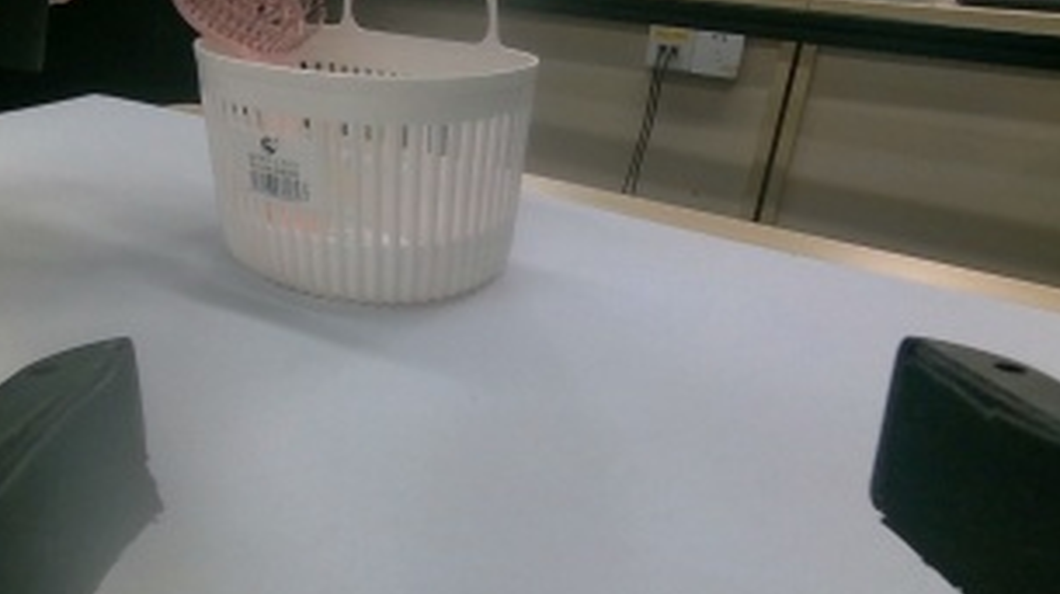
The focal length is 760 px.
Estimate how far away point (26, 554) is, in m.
0.064
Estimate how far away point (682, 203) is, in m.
1.546
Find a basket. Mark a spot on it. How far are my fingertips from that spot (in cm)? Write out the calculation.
Where the fingertips would meet: at (499, 355), depth: about 11.2 cm
Basket: at (366, 126), depth: about 29.2 cm
Forward = object depth - fingertip depth = 29.2 - 11.2 = 18.0 cm
Right of the fingertips: about -3.7 cm
Down from the fingertips: about -7.8 cm
Straight-line distance = sqrt(forward^2 + right^2 + down^2) = sqrt(18.0^2 + (-3.7)^2 + (-7.8)^2) = 20.0 cm
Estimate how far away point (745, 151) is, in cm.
145.0
